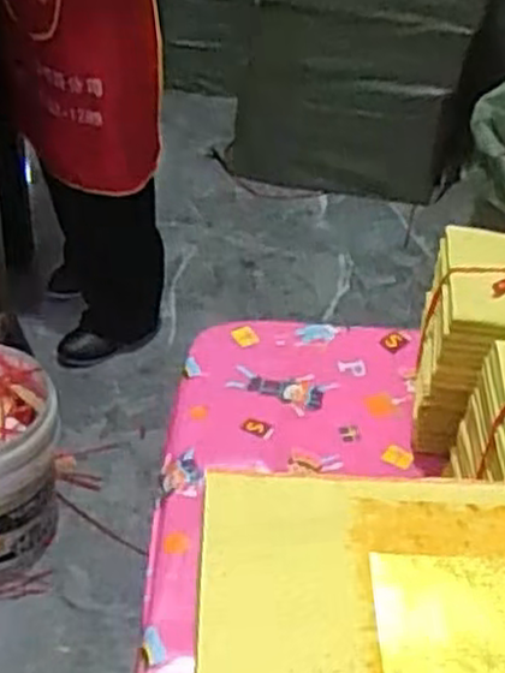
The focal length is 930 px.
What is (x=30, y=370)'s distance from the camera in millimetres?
1478

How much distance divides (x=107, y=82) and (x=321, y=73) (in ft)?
2.546

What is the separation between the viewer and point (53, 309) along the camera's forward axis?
1.976m

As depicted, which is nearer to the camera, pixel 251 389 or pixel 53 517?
pixel 251 389

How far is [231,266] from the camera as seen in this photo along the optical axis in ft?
6.955

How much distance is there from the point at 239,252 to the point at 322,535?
1.843 meters

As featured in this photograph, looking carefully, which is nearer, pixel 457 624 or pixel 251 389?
pixel 457 624

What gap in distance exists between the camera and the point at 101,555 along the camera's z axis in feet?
4.930

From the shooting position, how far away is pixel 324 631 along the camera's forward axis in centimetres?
29.6

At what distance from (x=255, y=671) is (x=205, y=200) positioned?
81.89 inches

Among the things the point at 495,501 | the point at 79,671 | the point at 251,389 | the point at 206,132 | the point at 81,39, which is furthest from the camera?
the point at 206,132

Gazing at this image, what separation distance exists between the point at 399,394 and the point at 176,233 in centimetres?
151.8

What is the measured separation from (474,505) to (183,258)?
174.0cm

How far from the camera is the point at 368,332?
0.776m

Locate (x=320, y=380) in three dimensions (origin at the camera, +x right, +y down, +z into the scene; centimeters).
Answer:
(5.5, 3.5, 74.6)

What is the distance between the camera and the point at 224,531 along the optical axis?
1.053 feet

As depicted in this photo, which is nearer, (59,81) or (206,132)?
(59,81)

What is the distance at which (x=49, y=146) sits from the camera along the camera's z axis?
65.04 inches

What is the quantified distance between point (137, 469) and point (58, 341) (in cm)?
41.9

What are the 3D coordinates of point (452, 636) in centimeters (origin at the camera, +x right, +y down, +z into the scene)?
(6.5, 9.7, 29.7)

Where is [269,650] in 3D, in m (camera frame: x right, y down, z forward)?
(0.006, 0.098, 0.289)

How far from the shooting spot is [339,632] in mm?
295

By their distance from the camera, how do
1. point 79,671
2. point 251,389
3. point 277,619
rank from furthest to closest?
1. point 79,671
2. point 251,389
3. point 277,619
